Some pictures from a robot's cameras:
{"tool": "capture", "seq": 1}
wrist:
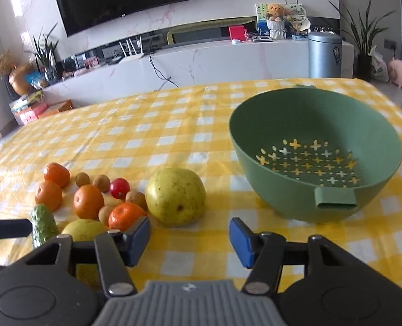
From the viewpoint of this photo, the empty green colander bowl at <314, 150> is thirty-one centimetres away.
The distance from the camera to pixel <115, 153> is thirty-nine centimetres.
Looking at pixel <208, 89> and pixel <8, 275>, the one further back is pixel <208, 89>.
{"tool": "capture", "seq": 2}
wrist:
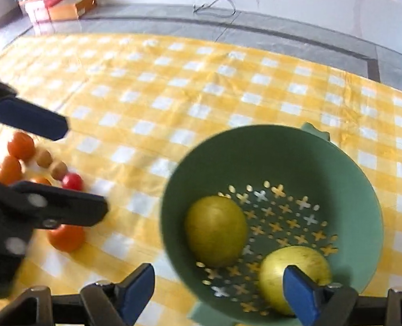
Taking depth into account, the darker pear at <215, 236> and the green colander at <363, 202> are fourteen centimetres apart.
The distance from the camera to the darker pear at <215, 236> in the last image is twenty-five centimetres.
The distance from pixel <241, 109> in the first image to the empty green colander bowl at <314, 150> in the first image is thirteen centimetres.
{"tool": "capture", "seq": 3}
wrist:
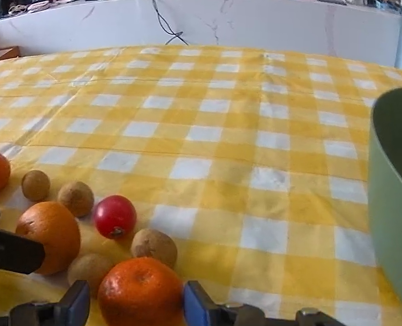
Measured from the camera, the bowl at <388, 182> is fifteen centimetres away.
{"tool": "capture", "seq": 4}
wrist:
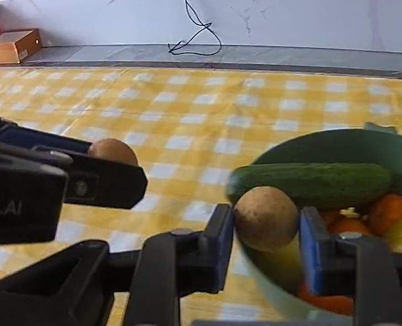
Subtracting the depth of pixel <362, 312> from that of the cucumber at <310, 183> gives twenty-three centimetres.
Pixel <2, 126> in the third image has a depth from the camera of thirty-six centimetres.
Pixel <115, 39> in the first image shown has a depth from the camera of one hundred seventy-eight centimetres.
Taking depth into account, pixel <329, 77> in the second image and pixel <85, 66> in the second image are forty-seven centimetres apart.
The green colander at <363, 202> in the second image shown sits twenty-five centimetres from the camera.
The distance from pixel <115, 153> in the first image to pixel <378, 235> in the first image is forty-one centimetres.
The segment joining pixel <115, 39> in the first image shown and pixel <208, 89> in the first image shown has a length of one hundred seventy-one centimetres.
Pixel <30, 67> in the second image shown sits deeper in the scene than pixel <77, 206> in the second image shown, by forty-eight centimetres.
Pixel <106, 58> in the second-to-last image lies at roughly fifty-one centimetres from the camera.
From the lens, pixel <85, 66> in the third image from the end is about fifty-six centimetres away.
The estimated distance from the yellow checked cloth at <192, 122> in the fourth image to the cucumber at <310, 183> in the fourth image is twenty-eight centimetres.
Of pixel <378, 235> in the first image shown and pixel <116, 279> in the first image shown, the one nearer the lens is pixel <116, 279> in the first image shown.
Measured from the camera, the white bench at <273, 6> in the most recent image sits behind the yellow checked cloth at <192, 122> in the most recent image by one hundred fourteen centimetres.
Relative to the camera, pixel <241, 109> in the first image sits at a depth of twenty-eight centimetres.
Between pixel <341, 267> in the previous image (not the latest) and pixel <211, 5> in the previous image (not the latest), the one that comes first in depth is pixel <341, 267> in the previous image (not the latest).
